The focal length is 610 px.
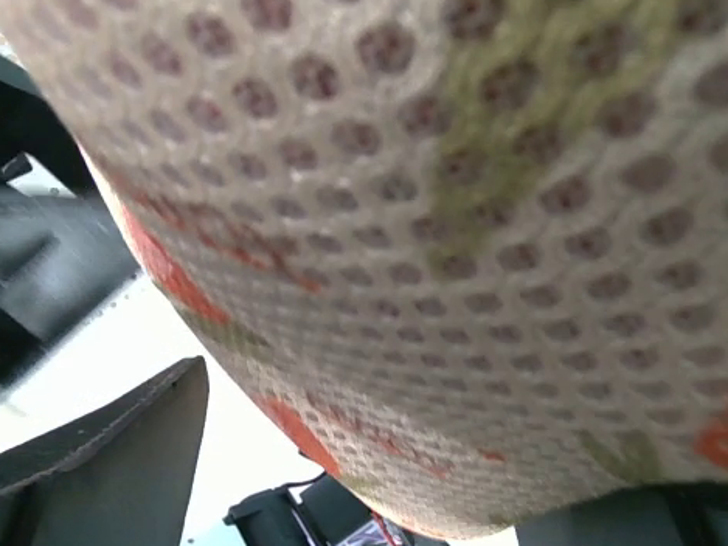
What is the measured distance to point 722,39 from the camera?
0.040 m

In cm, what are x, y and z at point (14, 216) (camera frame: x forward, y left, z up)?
(16.7, 9.8, 1.6)

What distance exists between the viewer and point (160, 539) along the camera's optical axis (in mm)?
111

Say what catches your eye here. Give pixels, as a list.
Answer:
- mesh (471, 152)

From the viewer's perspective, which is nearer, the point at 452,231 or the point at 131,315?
the point at 452,231

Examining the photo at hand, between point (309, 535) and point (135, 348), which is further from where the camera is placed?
point (309, 535)

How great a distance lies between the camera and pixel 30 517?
2.65 inches

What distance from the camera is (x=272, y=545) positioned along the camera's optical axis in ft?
1.781

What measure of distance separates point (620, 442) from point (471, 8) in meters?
0.047

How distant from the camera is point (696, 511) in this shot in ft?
0.202

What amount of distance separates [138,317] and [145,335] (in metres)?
0.017

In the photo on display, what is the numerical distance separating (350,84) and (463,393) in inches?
1.47

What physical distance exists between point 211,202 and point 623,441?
49 millimetres

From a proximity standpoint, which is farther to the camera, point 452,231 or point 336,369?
point 336,369

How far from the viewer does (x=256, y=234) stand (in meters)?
0.062

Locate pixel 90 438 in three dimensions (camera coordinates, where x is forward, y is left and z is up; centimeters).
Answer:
(9.1, 4.2, -2.5)

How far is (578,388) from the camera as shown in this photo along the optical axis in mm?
60

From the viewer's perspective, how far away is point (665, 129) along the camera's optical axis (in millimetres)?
43
